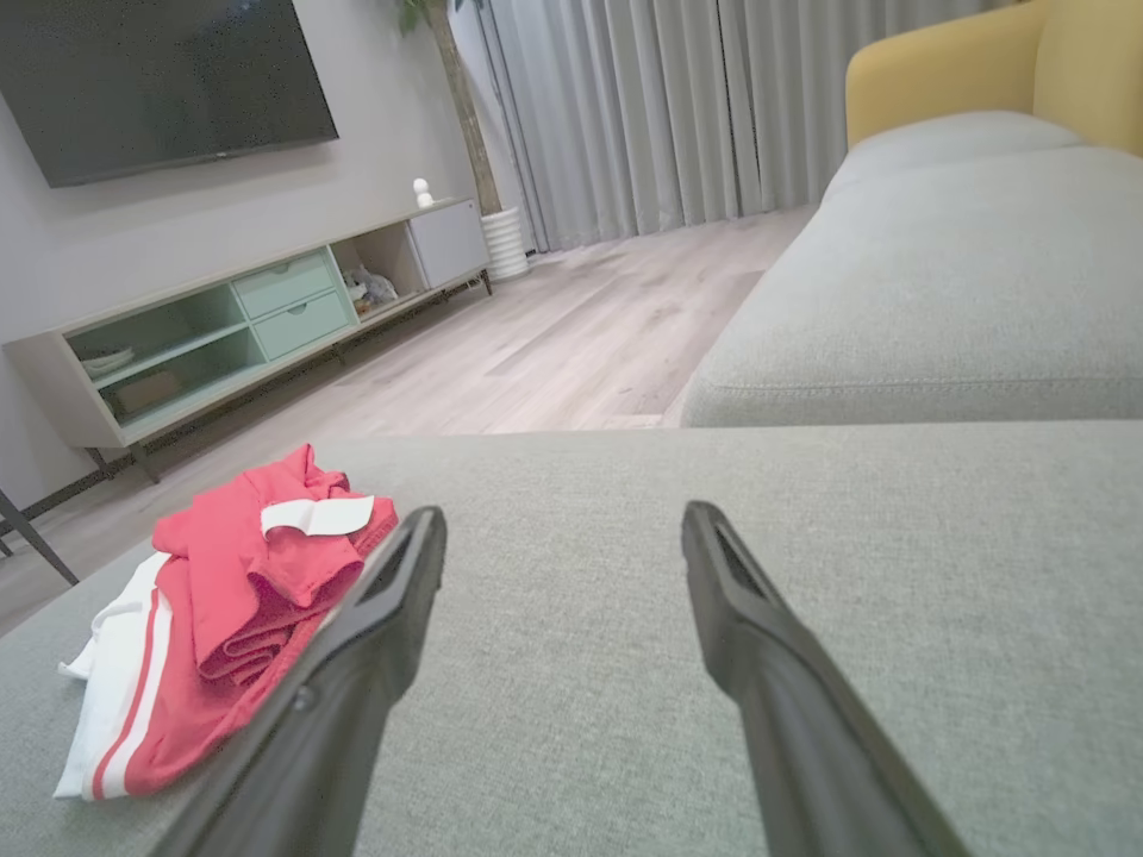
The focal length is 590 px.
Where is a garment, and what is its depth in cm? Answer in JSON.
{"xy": [235, 602], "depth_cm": 27.5}
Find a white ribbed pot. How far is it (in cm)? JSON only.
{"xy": [499, 224], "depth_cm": 316.3}
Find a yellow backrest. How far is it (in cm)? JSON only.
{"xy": [1103, 33], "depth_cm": 120.0}
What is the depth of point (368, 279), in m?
2.63
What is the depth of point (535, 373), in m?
1.79
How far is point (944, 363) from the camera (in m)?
0.46
